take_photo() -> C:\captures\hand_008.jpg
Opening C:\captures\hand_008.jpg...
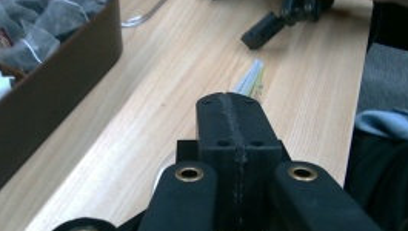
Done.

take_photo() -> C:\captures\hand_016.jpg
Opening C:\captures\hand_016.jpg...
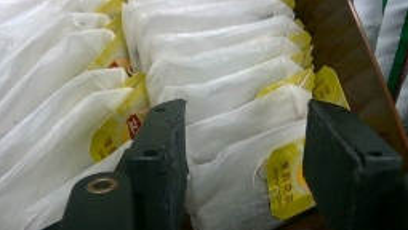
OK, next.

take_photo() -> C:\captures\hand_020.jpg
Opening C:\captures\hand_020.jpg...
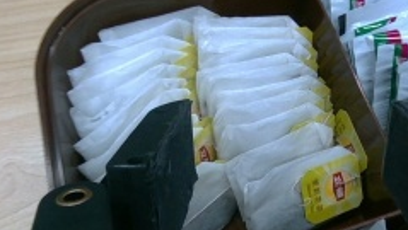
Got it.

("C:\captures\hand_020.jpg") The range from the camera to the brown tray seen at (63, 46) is 16.7cm.
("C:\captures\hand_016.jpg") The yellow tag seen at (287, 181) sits 11.3cm from the camera.
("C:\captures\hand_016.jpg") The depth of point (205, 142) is 10.9cm.
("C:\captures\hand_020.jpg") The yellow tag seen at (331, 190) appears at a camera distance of 16.3cm.
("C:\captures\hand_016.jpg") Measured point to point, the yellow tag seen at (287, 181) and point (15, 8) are 10.0cm apart.
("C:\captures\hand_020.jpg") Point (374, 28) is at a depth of 16.9cm.
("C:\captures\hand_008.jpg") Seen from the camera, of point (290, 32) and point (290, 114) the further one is point (290, 32).
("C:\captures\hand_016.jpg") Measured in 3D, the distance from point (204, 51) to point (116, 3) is 3.6cm.
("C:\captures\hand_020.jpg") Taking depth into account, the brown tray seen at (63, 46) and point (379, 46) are 13.6cm apart.
